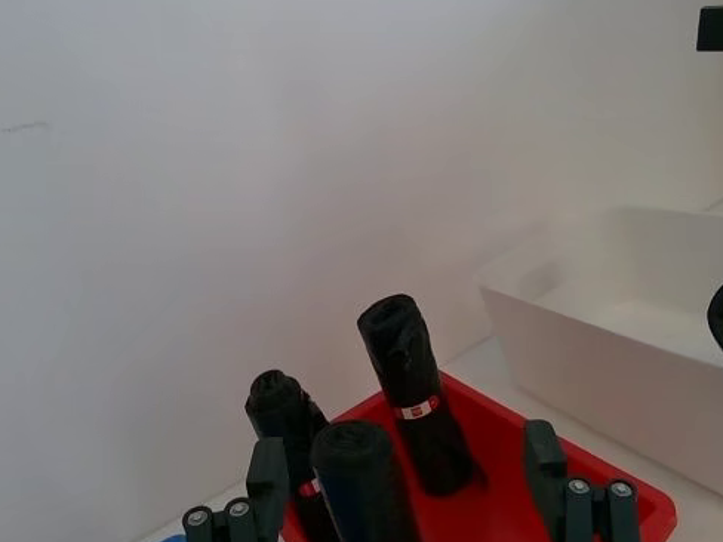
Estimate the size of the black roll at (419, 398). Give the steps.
True size ≈ 15.5 cm
Opposite edges: (382, 299), (454, 491)
Size in the image = √((454 − 382)² + (491 − 299)²) = 205 px
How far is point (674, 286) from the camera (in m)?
0.56
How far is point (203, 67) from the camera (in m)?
0.46
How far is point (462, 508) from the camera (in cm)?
42.9
